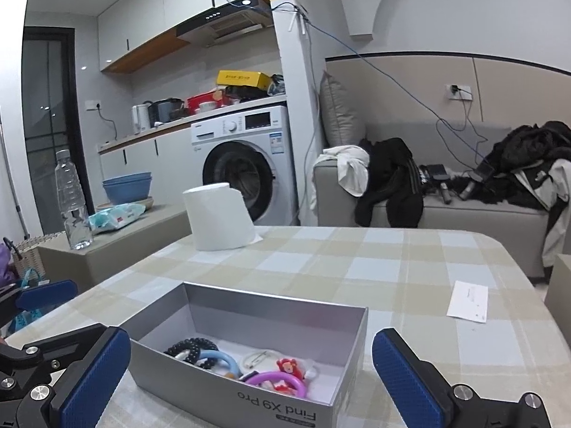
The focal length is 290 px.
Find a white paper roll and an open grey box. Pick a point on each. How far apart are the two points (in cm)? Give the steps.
White paper roll: at (219, 218), depth ~ 54.9 cm
Open grey box: at (282, 417), depth ~ 14.4 cm
Offset in the image plane ~ 17.1 cm
Depth offset = 54.9 - 14.4 = 40.5 cm
Total distance = sqrt(offset in the image plane**2 + depth offset**2) = sqrt(17.1**2 + 40.5**2) = 44.0 cm
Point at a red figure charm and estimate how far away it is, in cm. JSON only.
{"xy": [288, 366], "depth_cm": 21.3}
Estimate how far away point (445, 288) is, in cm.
30.6
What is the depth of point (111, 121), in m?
2.261
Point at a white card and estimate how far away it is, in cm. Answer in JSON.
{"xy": [468, 301], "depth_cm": 26.8}
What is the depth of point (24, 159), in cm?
117.6
